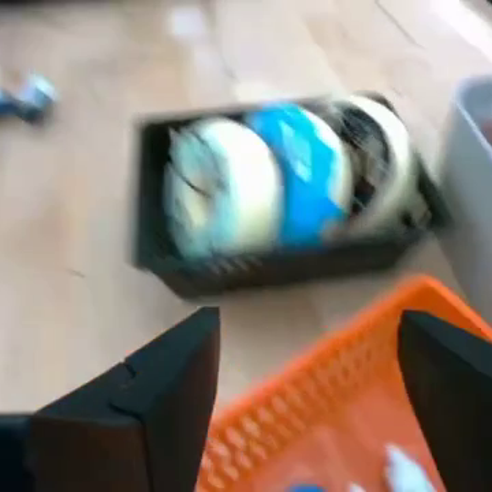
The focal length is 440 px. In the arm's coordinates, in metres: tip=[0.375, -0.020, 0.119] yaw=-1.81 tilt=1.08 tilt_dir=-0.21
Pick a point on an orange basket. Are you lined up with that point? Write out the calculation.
Orange basket: pixel (331, 398)
Going straight down, the gripper lands at: (302, 458)
Error right in the image ≈ 0.013 m
Error up in the image ≈ 0.021 m
Image right, in the arm's axes = (cos(yaw), sin(yaw)) = (cos(-1.81), sin(-1.81)) = (-0.237, -0.972)
Image up, in the arm's axes = (-sin(yaw), cos(yaw)) = (0.972, -0.237)
Move = error right · image right + error up · image up = 0.013 · (-0.237, -0.972) + 0.021 · (0.972, -0.237) = (0.017, -0.018) m
New position = tip + move = (0.375, -0.020) + (0.017, -0.018) = (0.392, -0.038) m
Length of the move = √(0.017² + (-0.018)²) = 0.025 m
Lined up (within 0.02 m)? 0.025 ≥ 0.02, so no
